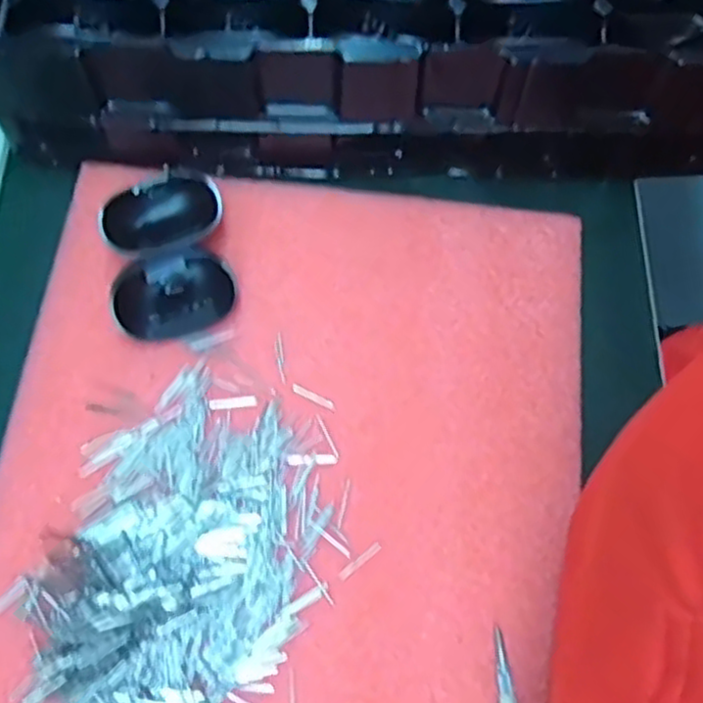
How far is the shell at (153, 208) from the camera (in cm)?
35.9
